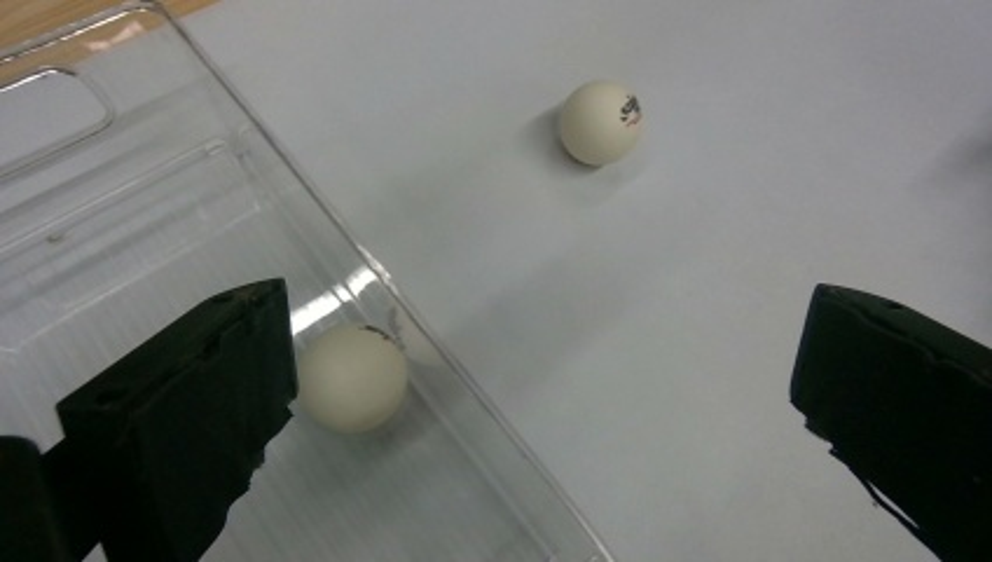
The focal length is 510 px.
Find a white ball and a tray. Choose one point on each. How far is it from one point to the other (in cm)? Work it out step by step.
White ball: pixel (600, 111), depth ≈ 23.0 cm
Tray: pixel (162, 209), depth ≈ 22.4 cm
Gap across the image ≈ 20.1 cm
Depth gap = 23.0 - 22.4 = 0.6 cm
Distance = √(gap across the image² + depth gap²) = √(20.1² + 0.6²) = 20.1 cm
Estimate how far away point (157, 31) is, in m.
0.255
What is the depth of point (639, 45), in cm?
29.4
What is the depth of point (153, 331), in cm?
20.7
